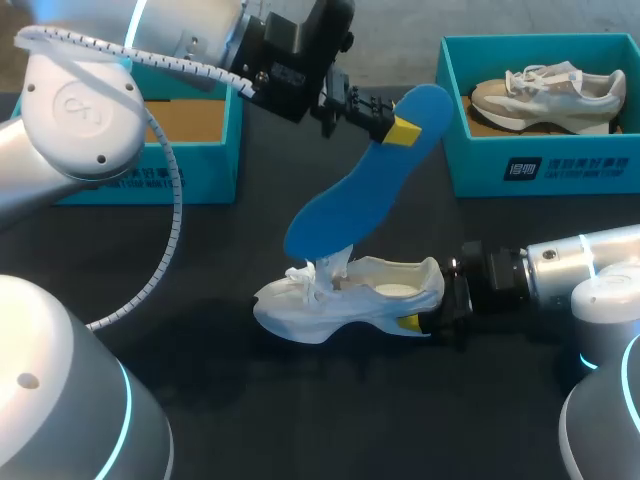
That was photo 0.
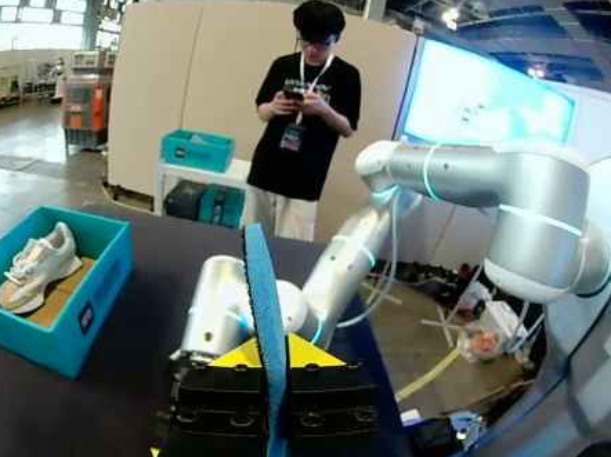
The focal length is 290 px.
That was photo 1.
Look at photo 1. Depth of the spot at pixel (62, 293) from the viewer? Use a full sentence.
The spot at pixel (62, 293) sits 1.6 ft from the camera.
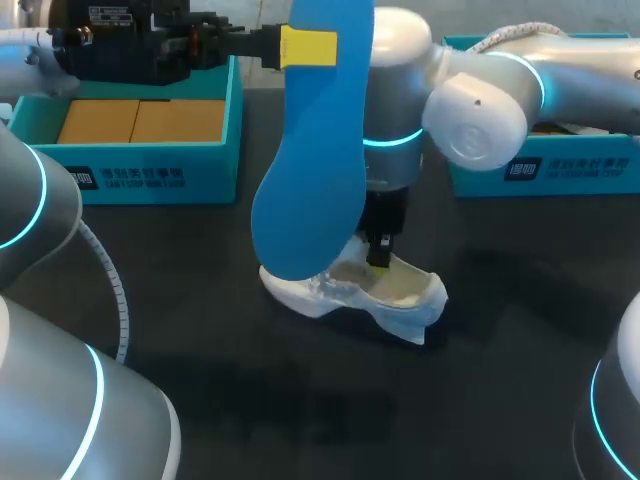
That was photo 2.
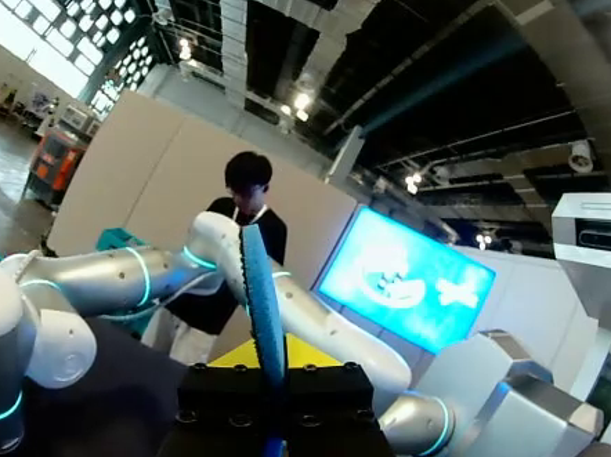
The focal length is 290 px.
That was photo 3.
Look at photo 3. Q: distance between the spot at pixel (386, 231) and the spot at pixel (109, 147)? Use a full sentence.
The segment joining the spot at pixel (386, 231) and the spot at pixel (109, 147) has a length of 7.8 ft.
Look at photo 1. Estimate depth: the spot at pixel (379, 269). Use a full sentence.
The depth of the spot at pixel (379, 269) is 8.0 ft.
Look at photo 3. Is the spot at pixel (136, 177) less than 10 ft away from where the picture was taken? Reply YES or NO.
YES.
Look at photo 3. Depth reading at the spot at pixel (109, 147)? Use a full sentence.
The spot at pixel (109, 147) sits 6.8 ft from the camera.
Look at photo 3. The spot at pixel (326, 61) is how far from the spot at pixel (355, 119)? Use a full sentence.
The direct distance between the spot at pixel (355, 119) and the spot at pixel (326, 61) works out to 6.7 ft.
